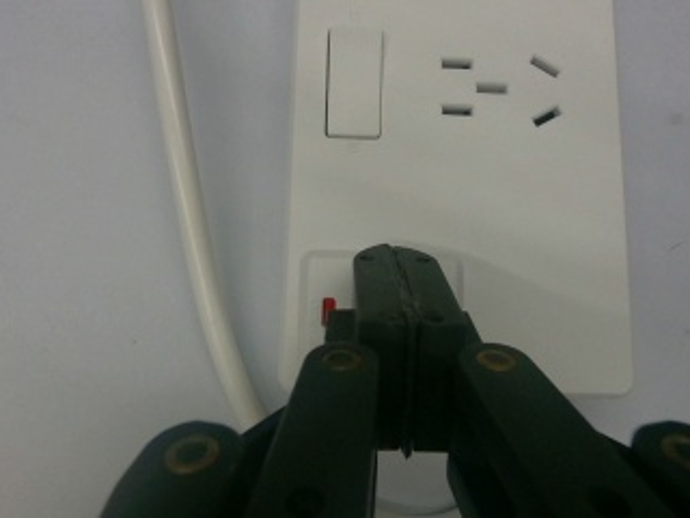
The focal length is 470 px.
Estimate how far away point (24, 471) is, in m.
0.123
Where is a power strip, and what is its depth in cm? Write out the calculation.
Position in the image: (458, 162)
Edges: (292, 197), (622, 197)
Apparent span = 622 - 292 = 330 px
Actual span ~ 8.1 cm
Depth = focal length * actual span / apparent span = 470 * 8.1 / 330 = 11.5 cm
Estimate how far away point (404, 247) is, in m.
0.111
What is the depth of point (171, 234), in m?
0.134
